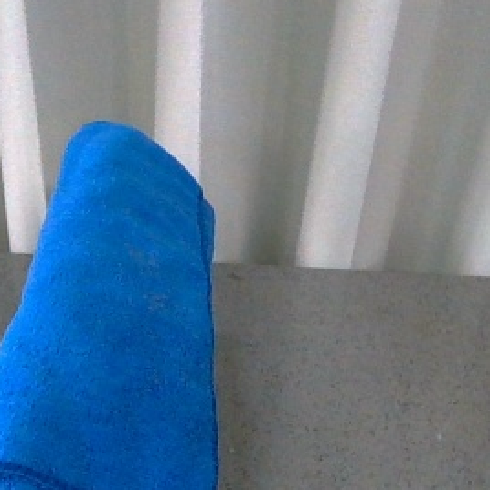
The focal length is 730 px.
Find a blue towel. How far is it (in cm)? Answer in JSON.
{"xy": [86, 474], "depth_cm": 27.5}
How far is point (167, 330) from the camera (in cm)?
35.1
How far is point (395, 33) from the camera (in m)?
0.588
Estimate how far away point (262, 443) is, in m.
0.502
